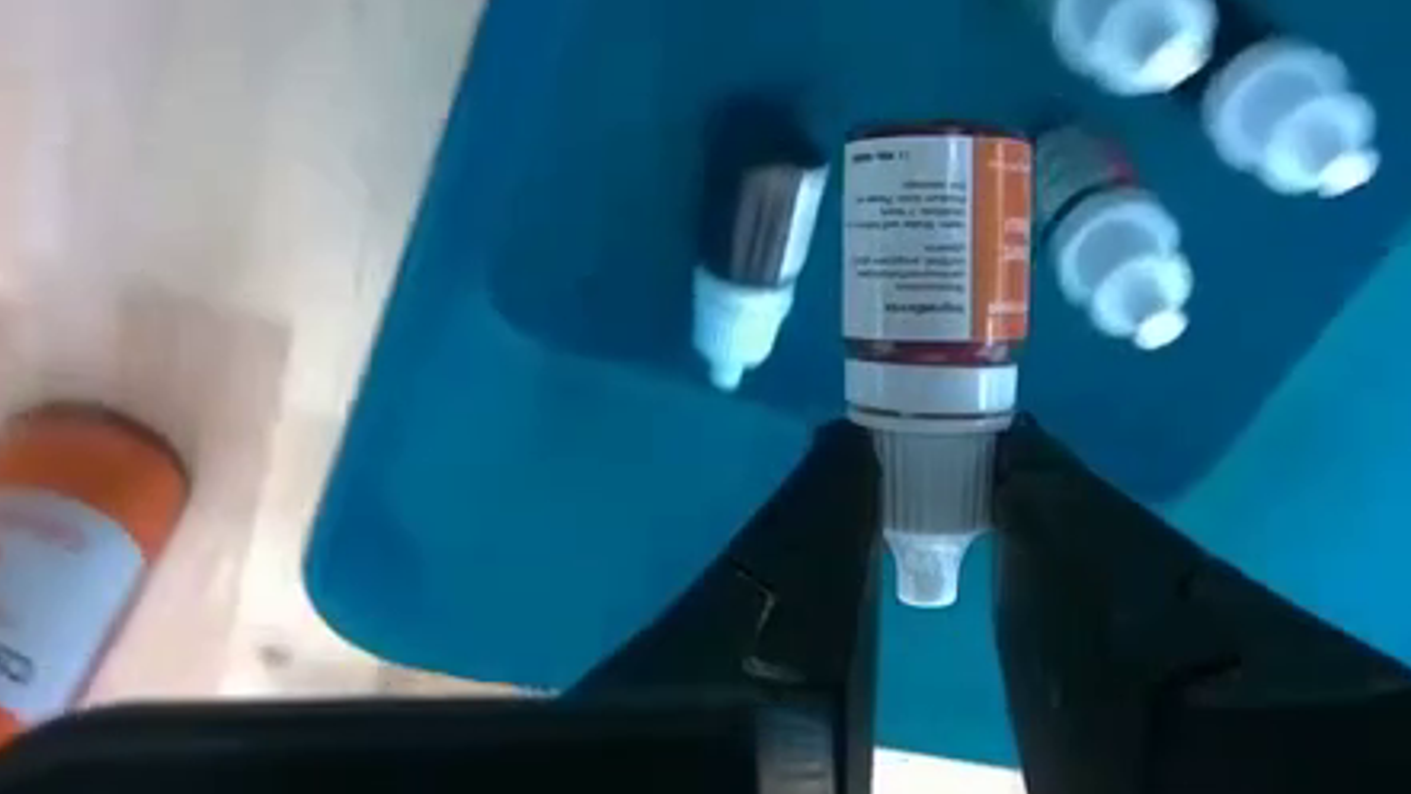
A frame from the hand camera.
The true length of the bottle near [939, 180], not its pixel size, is 0.046 m.
